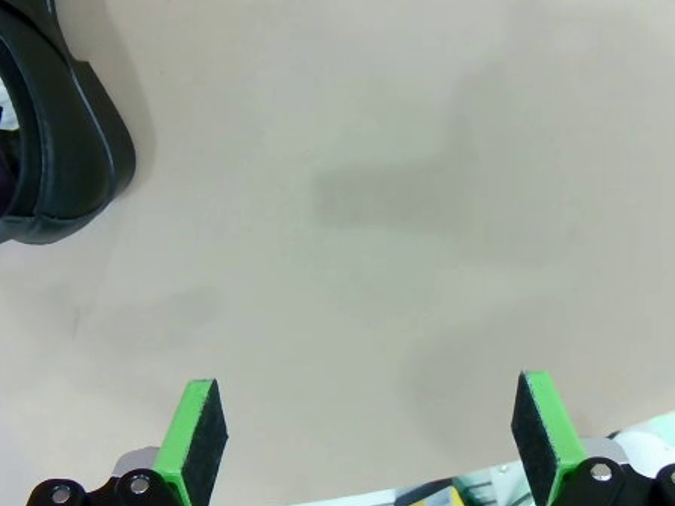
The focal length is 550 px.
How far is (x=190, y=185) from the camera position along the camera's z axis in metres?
0.290

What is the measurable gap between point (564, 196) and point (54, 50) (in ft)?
0.865

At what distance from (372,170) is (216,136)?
0.084 meters

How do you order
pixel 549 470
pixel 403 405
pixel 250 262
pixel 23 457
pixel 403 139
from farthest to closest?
1. pixel 23 457
2. pixel 403 405
3. pixel 250 262
4. pixel 403 139
5. pixel 549 470

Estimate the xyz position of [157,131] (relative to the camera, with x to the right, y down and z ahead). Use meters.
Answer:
(-0.098, -0.065, 0.280)

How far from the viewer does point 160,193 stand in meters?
0.294

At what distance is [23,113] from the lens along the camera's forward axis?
19.9 centimetres

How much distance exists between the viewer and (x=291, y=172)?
0.922 ft

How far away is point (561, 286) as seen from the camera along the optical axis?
0.945 ft

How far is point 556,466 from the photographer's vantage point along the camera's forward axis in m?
0.098

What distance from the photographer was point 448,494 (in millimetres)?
493

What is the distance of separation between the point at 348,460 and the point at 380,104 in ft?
0.755

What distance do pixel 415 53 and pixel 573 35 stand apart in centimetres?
8.0

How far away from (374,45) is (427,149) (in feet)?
0.191

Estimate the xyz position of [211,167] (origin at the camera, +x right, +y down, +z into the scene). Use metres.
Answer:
(-0.067, -0.045, 0.285)

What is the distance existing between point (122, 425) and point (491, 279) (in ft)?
0.902

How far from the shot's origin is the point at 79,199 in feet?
0.758

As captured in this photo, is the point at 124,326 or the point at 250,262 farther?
the point at 124,326

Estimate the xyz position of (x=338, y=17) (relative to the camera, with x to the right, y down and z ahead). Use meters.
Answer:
(0.000, -0.114, 0.249)

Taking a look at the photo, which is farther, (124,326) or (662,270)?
(124,326)

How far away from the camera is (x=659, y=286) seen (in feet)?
0.922

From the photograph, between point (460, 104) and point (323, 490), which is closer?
point (460, 104)

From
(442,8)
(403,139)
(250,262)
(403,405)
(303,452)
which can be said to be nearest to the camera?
(442,8)
